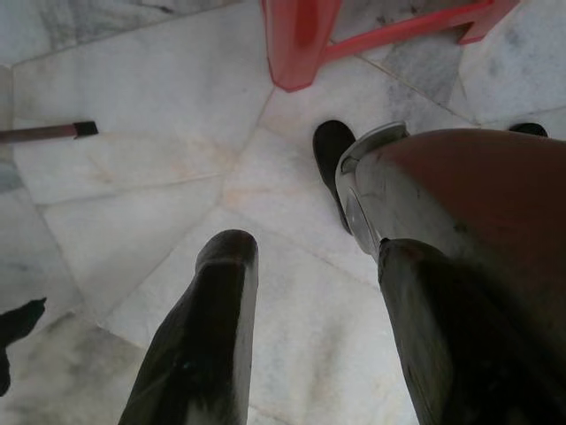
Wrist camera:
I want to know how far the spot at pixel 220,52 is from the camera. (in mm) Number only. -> 573
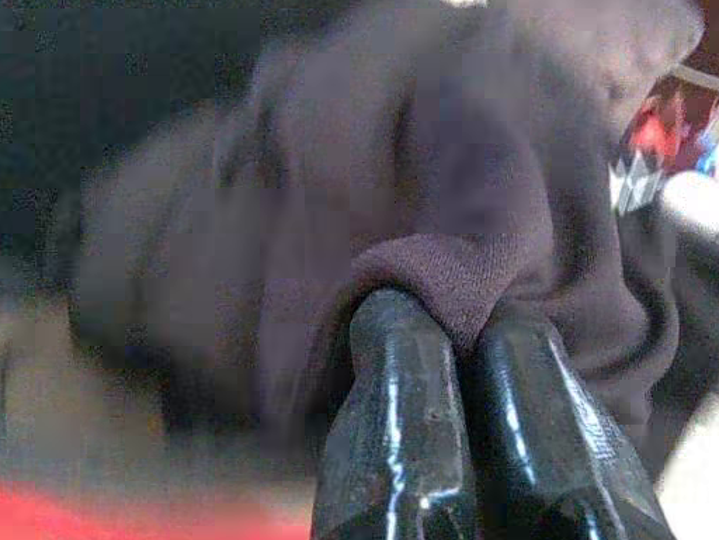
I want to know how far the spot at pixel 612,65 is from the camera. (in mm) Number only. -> 812
